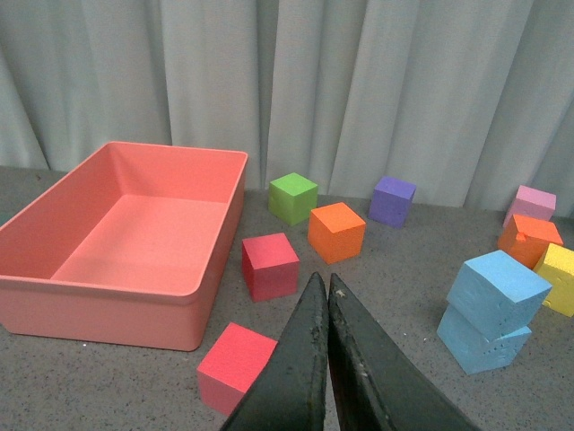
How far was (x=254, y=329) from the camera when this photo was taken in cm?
43.1

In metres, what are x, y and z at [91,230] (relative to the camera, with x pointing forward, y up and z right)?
(0.558, -0.015, -0.307)

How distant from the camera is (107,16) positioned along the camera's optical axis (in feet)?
1.817

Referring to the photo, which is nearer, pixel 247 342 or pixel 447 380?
pixel 247 342

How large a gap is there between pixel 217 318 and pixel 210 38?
43.1cm

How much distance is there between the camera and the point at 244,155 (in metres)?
0.596

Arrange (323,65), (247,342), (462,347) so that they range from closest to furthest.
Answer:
(247,342) → (462,347) → (323,65)

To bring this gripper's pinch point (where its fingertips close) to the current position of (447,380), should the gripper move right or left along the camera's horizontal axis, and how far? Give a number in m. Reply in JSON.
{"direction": "right", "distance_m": 0.166}

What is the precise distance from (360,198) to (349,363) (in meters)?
0.643

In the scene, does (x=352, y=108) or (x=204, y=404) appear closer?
(x=204, y=404)

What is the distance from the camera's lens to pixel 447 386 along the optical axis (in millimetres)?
384

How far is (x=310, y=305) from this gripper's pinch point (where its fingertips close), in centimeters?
2.0

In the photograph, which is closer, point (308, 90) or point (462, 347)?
point (462, 347)

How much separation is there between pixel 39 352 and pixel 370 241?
472mm

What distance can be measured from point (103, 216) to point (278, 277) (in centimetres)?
33.5

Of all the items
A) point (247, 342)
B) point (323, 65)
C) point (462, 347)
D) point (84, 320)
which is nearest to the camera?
point (247, 342)

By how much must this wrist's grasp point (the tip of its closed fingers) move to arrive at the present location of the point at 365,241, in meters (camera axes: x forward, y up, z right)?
(0.492, -0.015, 0.120)

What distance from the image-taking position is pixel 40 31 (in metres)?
0.604

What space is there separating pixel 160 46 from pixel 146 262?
0.368m

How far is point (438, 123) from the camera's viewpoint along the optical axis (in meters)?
0.604

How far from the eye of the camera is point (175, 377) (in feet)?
1.219

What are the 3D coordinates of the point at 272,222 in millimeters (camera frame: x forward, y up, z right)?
(623, -2, -25)

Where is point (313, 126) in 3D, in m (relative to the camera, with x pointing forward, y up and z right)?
(0.645, 0.170, 0.049)

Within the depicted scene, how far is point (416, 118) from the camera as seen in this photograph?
60.9cm

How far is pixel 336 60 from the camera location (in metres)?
0.586

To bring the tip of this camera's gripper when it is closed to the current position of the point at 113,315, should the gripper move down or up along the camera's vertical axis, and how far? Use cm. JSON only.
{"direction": "down", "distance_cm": 7.7}

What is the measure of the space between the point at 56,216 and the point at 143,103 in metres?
0.268
